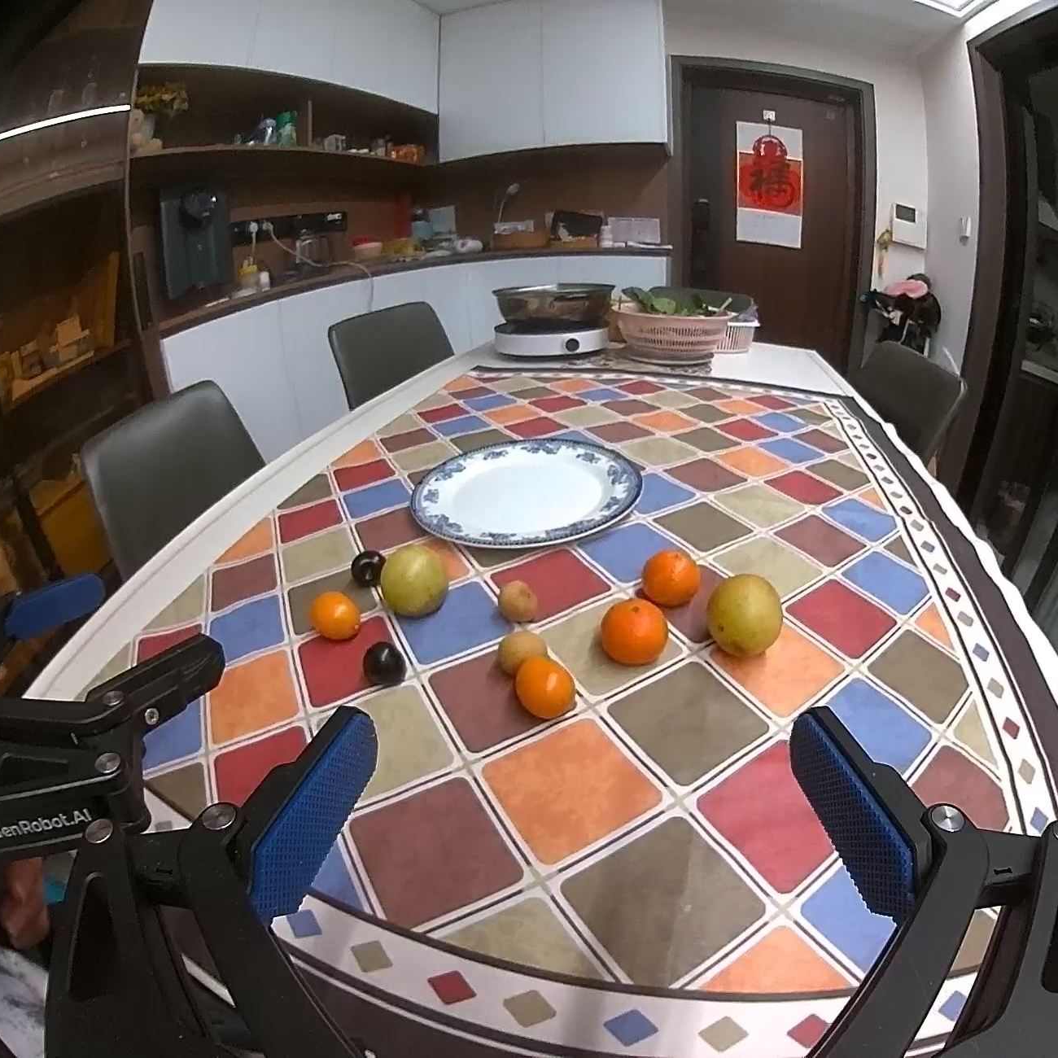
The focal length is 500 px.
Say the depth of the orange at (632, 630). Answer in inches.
11.3 inches or so.
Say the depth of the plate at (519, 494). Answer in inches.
18.9 inches or so.
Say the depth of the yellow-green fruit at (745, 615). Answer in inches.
11.0 inches or so.
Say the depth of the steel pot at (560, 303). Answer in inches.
34.8 inches or so.
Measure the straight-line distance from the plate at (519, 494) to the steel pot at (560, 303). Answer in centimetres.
My estimate is 59.5 centimetres.
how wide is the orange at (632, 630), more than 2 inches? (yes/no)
No
